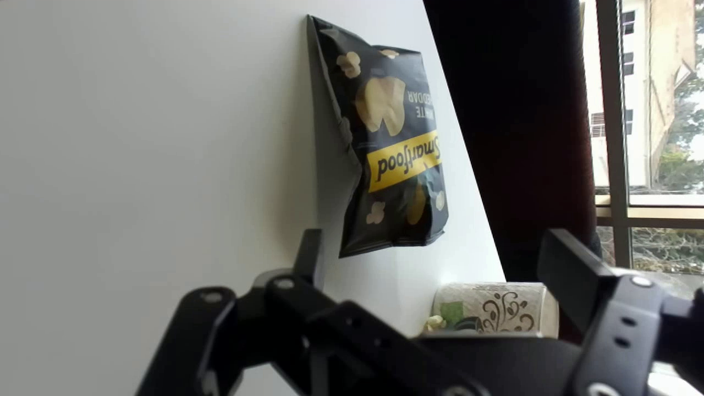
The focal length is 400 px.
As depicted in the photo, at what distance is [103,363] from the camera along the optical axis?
7.40 inches

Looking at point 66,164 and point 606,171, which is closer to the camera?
point 66,164

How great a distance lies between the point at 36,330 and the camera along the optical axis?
16.7cm

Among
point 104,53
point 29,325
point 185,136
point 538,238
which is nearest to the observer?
point 29,325

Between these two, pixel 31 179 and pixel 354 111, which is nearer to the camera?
pixel 31 179

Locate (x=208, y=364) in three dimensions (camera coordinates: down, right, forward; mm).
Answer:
(34, -30, 84)

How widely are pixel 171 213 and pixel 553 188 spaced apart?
0.976 meters

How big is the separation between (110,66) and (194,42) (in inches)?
1.97

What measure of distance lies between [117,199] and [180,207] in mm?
32

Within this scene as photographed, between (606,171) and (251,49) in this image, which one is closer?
(251,49)

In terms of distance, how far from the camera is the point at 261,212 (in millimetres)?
264

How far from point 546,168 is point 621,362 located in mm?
982

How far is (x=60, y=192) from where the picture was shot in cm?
17.4

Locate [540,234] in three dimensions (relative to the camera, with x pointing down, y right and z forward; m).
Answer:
(0.095, 0.510, 1.111)

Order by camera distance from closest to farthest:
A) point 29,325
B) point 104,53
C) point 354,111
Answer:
point 29,325 < point 104,53 < point 354,111

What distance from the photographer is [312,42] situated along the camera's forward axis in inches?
11.83

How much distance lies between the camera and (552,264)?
15.0 centimetres

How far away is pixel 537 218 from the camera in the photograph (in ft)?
3.527

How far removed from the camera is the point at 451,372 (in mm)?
73

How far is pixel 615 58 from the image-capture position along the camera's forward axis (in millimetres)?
919

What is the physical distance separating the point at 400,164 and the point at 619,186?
3.648ft

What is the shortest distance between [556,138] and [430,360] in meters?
0.950

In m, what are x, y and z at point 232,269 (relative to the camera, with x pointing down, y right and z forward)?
(0.043, -0.075, 0.246)
